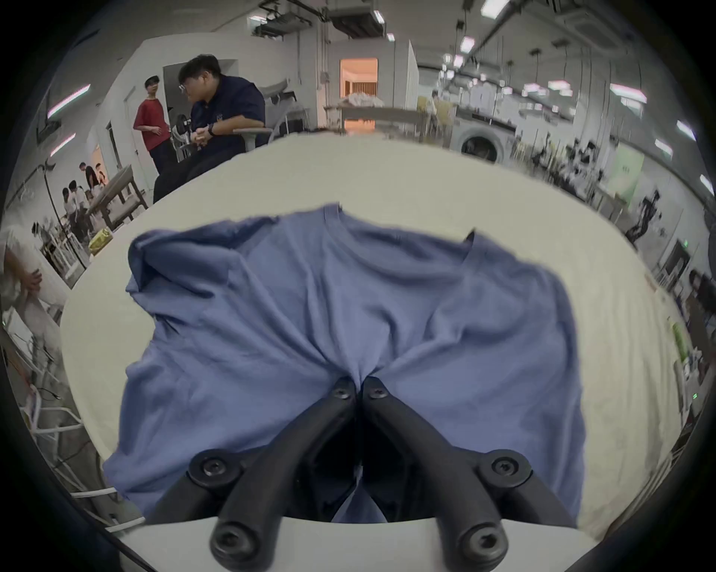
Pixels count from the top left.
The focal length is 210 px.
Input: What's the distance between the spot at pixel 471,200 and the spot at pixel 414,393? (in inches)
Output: 15.1
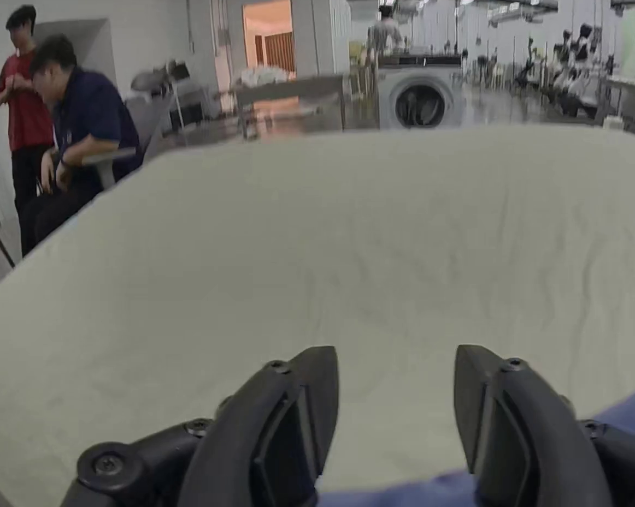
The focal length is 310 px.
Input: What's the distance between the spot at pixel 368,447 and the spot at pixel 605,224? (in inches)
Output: 20.0
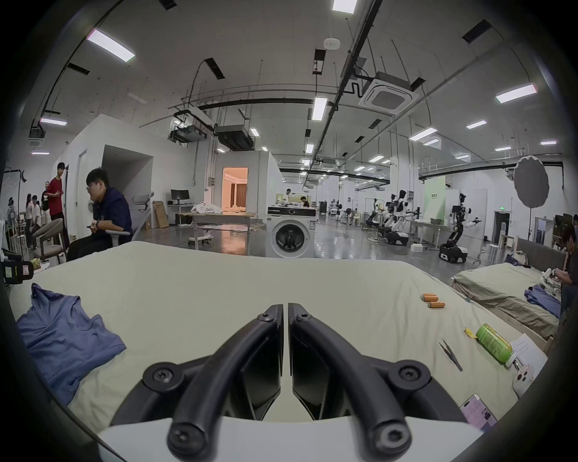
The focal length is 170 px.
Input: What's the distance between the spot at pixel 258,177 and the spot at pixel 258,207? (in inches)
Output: 48.1
